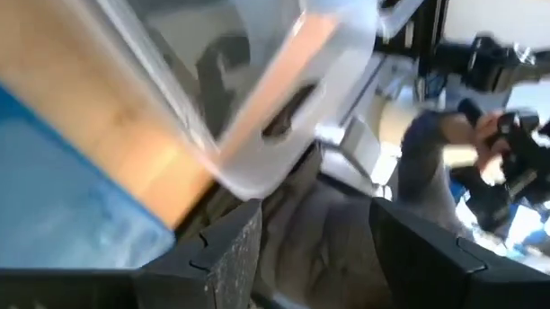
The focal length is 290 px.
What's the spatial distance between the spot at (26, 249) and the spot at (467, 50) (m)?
0.641

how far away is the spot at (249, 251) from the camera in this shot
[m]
0.084

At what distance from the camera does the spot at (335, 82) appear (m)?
0.211

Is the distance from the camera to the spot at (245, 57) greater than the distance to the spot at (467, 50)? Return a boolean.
False

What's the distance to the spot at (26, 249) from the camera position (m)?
0.135

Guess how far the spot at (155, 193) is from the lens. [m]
0.195

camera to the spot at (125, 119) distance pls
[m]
0.164

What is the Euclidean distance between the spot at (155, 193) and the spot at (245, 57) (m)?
0.113

